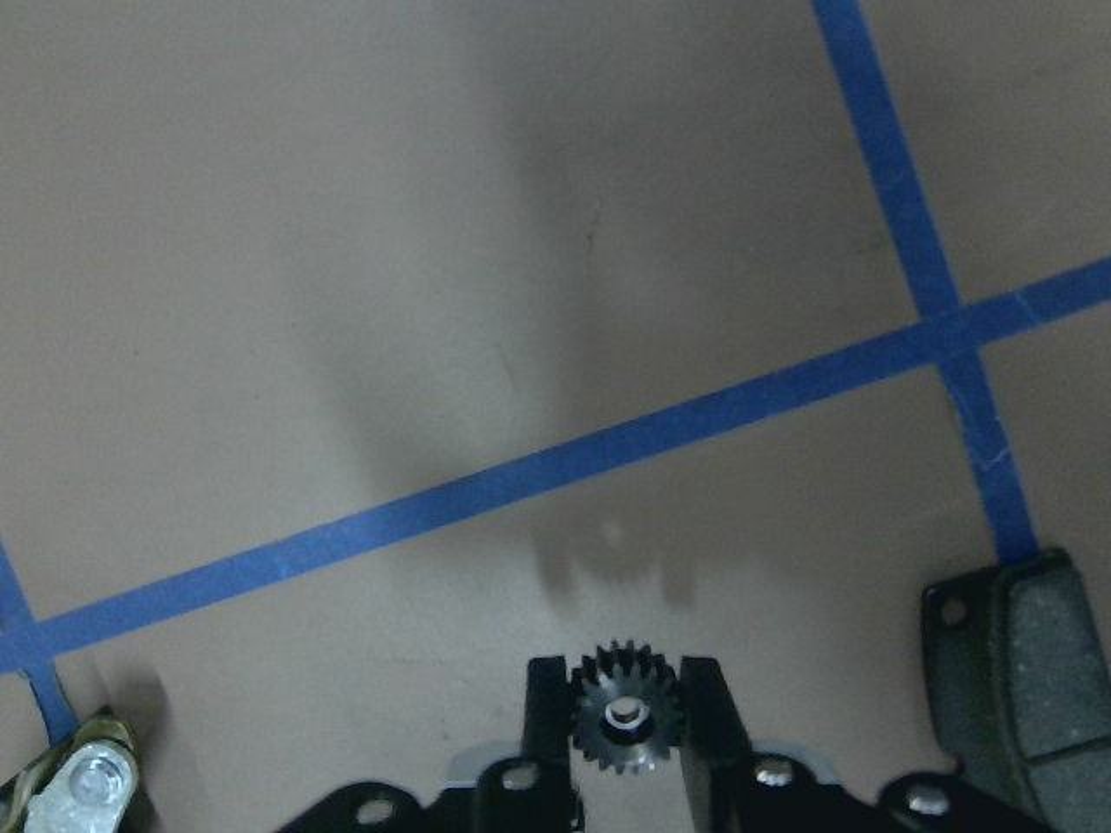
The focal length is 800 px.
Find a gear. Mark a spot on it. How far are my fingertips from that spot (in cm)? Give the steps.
Where the fingertips would meet: pixel (622, 708), depth ≈ 16.0 cm
Gear: pixel (615, 715), depth ≈ 14.2 cm
Ahead = object depth - fingertip depth = 14.2 - 16.0 = -1.8 cm
Right of the fingertips ≈ -0.3 cm
Down from the fingertips ≈ -0.5 cm
Straight-line distance = sqrt(ahead^2 + right^2 + down^2) = sqrt((-1.8)^2 + (-0.3)^2 + (-0.5)^2) = 1.9 cm
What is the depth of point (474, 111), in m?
0.186
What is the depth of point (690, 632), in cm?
19.7
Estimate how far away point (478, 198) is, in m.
0.188
